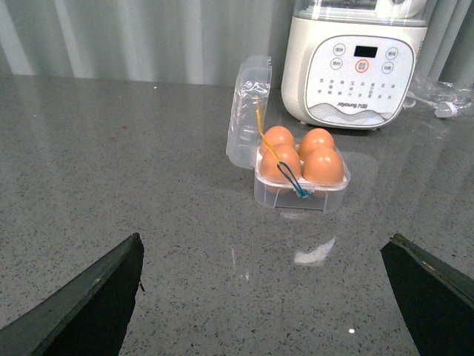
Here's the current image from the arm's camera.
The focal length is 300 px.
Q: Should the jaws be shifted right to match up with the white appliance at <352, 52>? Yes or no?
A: Yes
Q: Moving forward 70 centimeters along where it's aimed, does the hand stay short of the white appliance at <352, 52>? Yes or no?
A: No
